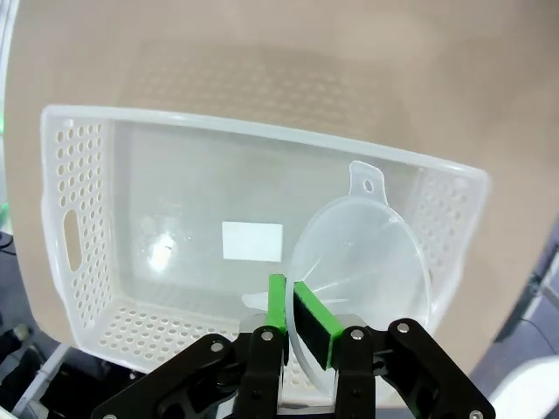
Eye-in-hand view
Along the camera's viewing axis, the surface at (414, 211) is 24.6cm out.
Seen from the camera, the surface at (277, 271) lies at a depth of 27.5cm.
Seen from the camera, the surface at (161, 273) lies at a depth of 28.0cm.
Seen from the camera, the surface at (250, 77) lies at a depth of 21.7cm.
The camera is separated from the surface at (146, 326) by 27.4cm.
